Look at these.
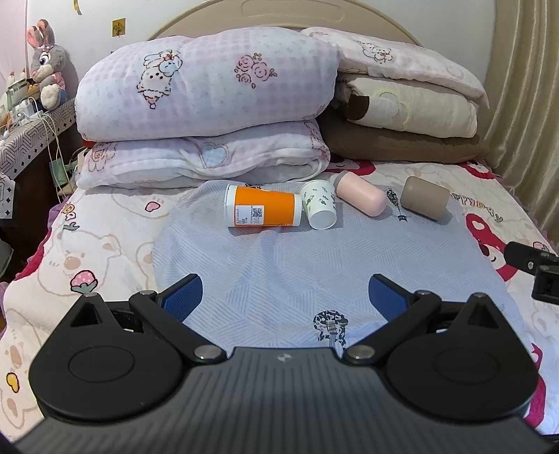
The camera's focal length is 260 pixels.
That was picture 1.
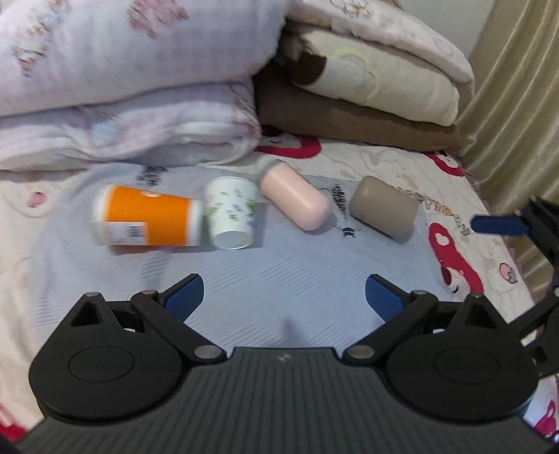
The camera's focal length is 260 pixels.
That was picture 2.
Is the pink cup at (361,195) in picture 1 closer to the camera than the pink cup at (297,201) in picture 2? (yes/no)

No

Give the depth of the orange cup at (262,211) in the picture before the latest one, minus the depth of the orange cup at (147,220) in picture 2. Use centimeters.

18 centimeters

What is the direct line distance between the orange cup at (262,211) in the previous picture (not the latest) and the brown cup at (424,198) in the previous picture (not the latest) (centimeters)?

35 centimeters

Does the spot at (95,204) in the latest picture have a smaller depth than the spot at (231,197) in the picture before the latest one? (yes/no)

Yes

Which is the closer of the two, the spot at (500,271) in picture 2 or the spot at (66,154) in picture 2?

The spot at (66,154) in picture 2

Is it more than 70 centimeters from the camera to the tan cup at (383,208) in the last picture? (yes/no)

No

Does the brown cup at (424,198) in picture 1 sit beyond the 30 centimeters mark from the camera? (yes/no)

Yes

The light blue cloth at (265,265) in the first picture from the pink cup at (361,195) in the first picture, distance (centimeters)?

25 centimeters

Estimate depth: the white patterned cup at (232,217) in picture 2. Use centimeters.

32 centimeters

